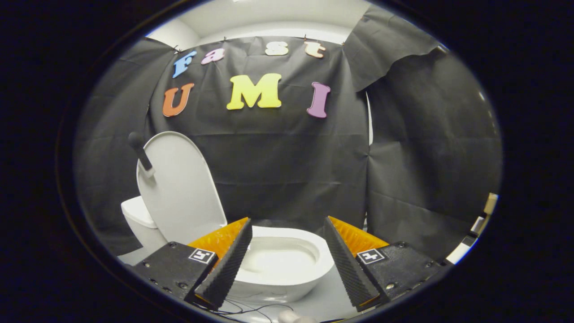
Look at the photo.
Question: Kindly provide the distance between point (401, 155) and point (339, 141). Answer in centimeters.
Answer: Around 45.5 centimeters

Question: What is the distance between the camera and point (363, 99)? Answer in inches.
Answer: Around 33.2 inches

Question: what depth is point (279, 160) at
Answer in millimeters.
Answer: Around 977 millimeters

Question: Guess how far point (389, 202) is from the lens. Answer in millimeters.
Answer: Around 681 millimeters

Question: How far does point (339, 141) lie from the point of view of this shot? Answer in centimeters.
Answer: Around 96.8 centimeters

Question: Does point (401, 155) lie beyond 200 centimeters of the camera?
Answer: No

